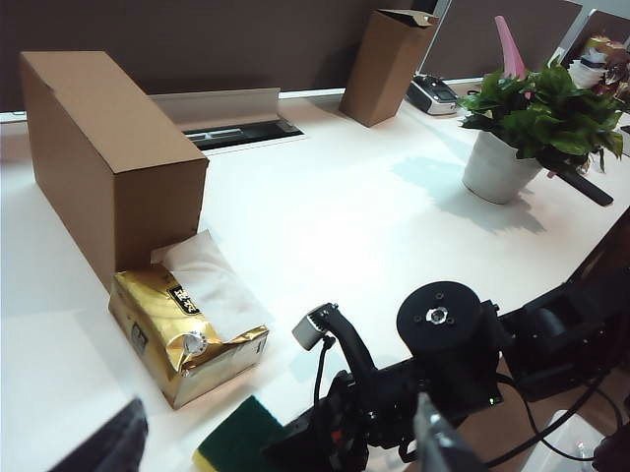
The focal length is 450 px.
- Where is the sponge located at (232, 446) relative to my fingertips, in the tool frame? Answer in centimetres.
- The hand-frame displacement from the fingertips to the sponge located at (232, 446) is 6.9 cm to the left, 26.0 cm down and 18.1 cm forward.
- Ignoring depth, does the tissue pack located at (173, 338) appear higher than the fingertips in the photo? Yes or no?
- Yes.
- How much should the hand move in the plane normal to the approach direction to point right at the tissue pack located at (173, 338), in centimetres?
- It's 12.9 cm to the left and 19.9 cm down in the gripper's frame.
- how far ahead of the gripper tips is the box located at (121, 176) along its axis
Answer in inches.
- It's 11.6 in.
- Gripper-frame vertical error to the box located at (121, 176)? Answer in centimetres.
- For the arm to point straight at the box located at (121, 176), its up/down shift in the end effector's frame is 6.1 cm down.
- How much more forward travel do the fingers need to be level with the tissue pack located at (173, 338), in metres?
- Around 0.245 m to go.
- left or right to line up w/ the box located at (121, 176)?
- Should be left.
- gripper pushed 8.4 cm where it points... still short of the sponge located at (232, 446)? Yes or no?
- Yes
